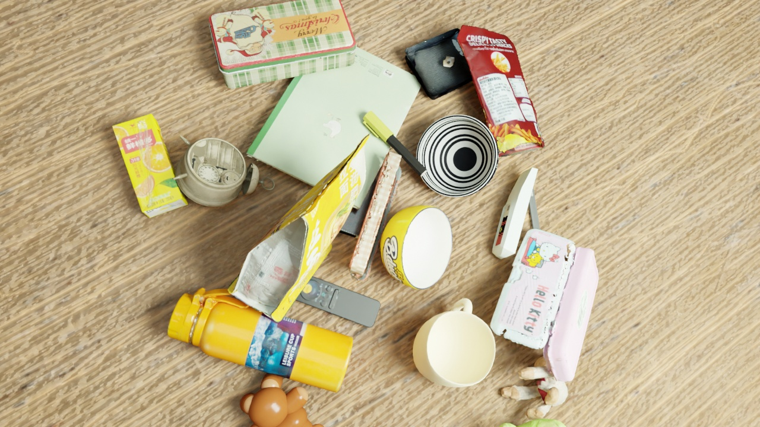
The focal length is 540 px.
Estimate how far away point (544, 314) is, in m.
0.72
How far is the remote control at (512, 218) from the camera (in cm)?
82.6
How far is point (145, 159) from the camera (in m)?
0.74
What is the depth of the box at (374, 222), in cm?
78.2
